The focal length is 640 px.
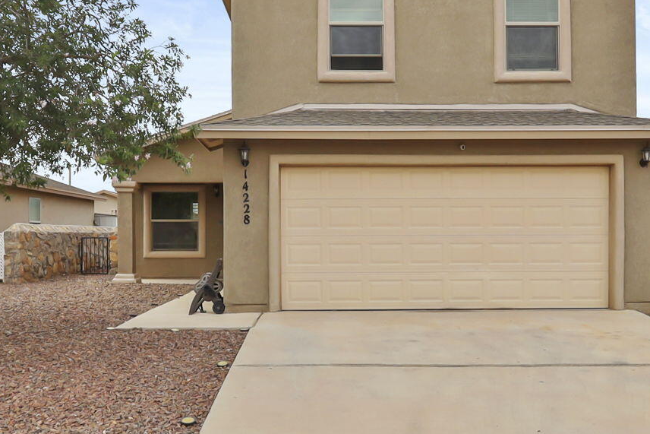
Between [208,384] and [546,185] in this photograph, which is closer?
[208,384]

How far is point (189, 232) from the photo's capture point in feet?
49.1

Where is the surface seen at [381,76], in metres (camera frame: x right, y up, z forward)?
(0.89, 2.21, 10.29)

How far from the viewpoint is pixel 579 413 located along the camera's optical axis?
5069 mm

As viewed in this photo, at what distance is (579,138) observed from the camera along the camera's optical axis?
30.2ft

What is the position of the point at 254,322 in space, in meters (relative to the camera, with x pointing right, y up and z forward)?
(-0.95, -1.43, 8.58)

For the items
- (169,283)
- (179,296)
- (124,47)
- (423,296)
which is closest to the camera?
(124,47)

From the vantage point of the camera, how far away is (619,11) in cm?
1040

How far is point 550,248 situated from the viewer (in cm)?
940

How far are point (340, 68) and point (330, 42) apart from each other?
0.43 metres

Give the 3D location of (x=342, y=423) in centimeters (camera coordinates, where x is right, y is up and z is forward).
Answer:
(13, -158, 484)

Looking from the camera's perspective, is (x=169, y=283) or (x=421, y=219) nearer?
(x=421, y=219)

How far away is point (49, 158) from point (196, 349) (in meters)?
2.77

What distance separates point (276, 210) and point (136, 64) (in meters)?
2.83

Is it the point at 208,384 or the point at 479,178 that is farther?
the point at 479,178

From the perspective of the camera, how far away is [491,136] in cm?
905

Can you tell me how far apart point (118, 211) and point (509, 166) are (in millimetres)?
8941

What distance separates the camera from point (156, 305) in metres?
11.0

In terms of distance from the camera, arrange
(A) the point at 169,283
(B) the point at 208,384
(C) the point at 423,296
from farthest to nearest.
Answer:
(A) the point at 169,283 > (C) the point at 423,296 > (B) the point at 208,384

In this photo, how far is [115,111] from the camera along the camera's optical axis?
295 inches

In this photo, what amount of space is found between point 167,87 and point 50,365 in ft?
11.4

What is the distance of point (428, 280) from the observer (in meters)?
9.29

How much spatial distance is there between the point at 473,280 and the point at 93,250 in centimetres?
1288
